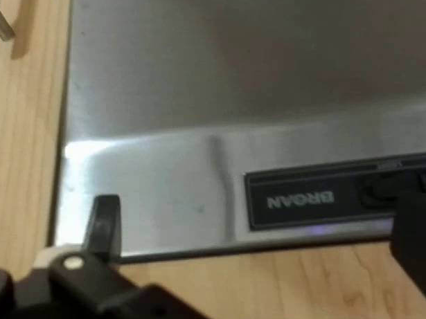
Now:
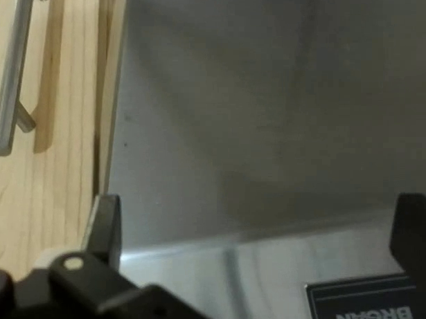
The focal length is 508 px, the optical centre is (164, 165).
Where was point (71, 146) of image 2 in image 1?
[46, 53]
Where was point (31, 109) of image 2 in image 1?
[11, 20]
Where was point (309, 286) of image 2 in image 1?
[247, 174]
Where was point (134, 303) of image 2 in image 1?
on the gripper
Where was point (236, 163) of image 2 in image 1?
[185, 56]
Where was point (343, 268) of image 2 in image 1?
[279, 158]
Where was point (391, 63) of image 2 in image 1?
out of view
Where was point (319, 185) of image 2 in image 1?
[261, 81]
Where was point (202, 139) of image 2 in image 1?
[153, 30]
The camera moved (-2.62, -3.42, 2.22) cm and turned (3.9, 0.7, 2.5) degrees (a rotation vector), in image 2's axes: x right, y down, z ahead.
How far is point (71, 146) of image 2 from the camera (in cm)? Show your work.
Same point in image 1: (46, 53)
Lens distortion: small
Without the rotation = (46, 53) rotated by (-3.9, -0.7, -2.5) degrees = (37, 94)
Parallax in y = 94 - 146 = -52 px
Pixels from centre = 94 - 165 = -71 px
Depth = (focal length × move down - pixels from centre × move ahead) / parallax = (508 × (-3.42) - (-71) × 2.22) / (-52) = (-1737.36 - (-157.62)) / (-52) = -1579.74 / (-52) = 30.4 cm
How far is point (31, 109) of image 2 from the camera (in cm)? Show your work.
Same point in image 1: (11, 20)
Lens distortion: small
Without the rotation = (11, 20) rotated by (-3.9, -0.7, -2.5) degrees = (1, 63)
Parallax in y = 63 - 109 = -46 px
Pixels from centre = 63 - 165 = -102 px
Depth = (focal length × move down - pixels from centre × move ahead) / parallax = (508 × (-3.42) - (-102) × 2.22) / (-46) = (-1737.36 - (-226.44)) / (-46) = -1510.92 / (-46) = 32.8 cm
